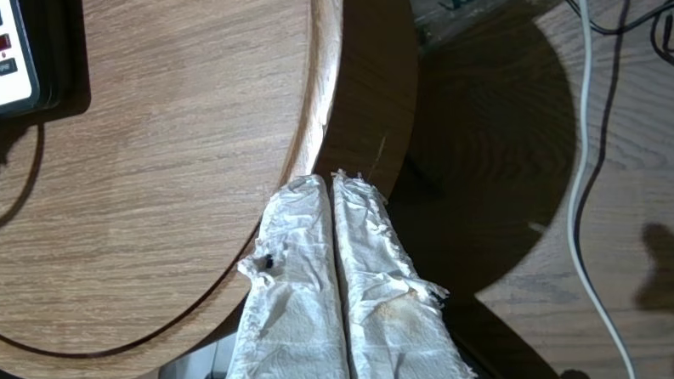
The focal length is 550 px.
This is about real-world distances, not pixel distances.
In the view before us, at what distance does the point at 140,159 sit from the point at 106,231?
5.0 centimetres

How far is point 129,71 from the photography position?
0.304 metres

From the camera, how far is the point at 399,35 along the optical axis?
13.47 inches

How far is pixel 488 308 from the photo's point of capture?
84.6cm

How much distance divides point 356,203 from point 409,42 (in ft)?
0.900

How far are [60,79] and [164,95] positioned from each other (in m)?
0.062

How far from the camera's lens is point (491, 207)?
0.831 meters

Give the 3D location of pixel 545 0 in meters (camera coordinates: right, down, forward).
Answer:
(0.275, -0.251, 0.779)

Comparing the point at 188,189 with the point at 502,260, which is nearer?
the point at 188,189

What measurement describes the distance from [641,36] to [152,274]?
69.9 cm

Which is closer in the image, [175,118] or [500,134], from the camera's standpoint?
[175,118]

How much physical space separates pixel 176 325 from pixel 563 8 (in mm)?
691

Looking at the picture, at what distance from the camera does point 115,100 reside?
0.308m

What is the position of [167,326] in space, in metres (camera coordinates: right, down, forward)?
(-0.096, 0.078, 0.297)

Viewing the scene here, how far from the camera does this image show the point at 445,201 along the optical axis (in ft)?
2.805

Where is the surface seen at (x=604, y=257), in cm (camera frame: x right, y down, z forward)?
(36.2, 9.4, 77.9)

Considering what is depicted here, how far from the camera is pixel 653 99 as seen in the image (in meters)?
0.744

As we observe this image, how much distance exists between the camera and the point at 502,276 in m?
0.833

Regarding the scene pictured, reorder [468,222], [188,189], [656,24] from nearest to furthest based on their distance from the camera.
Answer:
1. [188,189]
2. [656,24]
3. [468,222]

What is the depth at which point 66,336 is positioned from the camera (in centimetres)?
32.6

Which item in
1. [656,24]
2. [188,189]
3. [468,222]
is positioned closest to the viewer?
[188,189]

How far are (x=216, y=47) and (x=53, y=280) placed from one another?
0.599 ft

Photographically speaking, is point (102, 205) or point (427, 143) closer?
point (102, 205)
